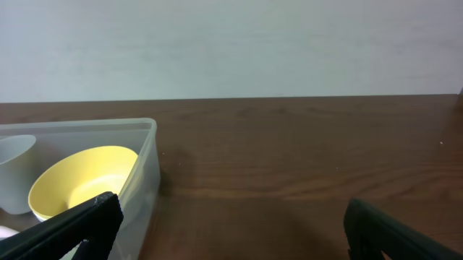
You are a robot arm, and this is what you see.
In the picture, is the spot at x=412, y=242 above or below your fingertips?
below
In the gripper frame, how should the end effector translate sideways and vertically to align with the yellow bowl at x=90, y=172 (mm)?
189 to the left and 114 down
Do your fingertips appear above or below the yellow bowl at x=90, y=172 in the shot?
below
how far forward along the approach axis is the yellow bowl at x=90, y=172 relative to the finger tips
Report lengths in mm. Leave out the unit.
189
